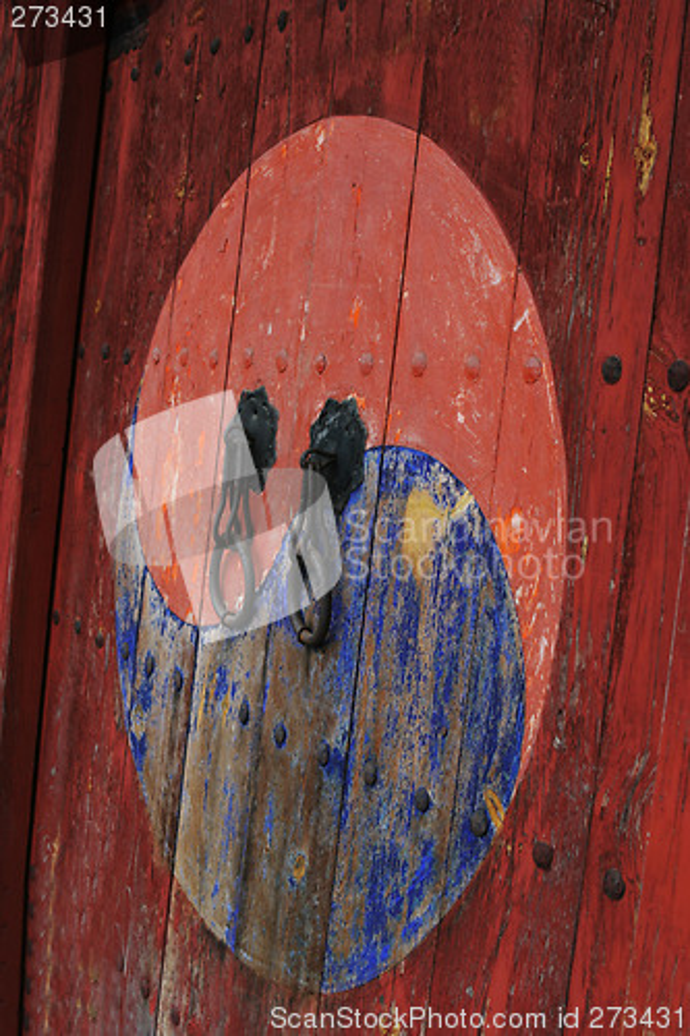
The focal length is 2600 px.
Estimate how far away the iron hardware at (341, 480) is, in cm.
218.3
